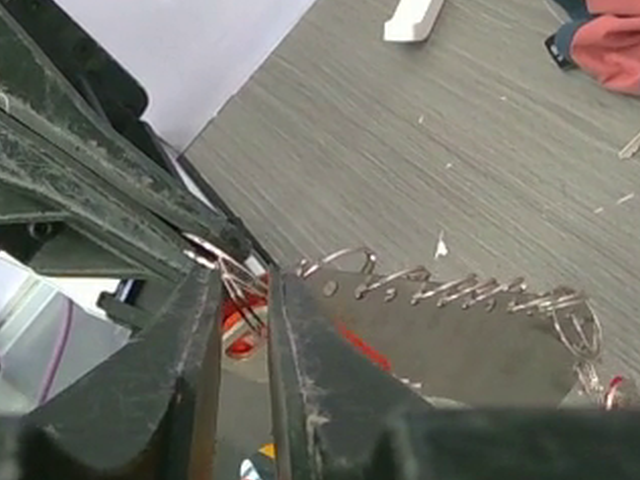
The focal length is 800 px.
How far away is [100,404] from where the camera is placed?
0.274ft

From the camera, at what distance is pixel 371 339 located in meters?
0.191

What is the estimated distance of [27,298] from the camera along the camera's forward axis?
0.842 meters

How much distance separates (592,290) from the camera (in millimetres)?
506

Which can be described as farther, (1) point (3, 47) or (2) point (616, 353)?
(2) point (616, 353)

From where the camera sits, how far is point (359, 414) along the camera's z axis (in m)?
0.083

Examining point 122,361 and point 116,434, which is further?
point 122,361

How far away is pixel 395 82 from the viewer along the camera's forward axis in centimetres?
67.9

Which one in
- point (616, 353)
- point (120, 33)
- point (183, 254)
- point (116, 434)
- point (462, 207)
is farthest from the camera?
point (120, 33)

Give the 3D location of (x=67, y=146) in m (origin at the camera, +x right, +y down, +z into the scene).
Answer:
(-0.053, -0.019, 0.162)

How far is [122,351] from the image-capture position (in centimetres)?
10.1

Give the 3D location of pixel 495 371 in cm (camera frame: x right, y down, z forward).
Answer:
(4.7, 3.6, 22.4)

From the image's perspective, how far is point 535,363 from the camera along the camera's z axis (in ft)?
0.766

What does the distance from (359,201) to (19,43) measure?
49.0 cm

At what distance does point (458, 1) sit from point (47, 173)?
22.73 inches

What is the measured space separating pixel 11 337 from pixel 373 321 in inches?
29.23

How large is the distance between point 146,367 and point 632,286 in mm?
449
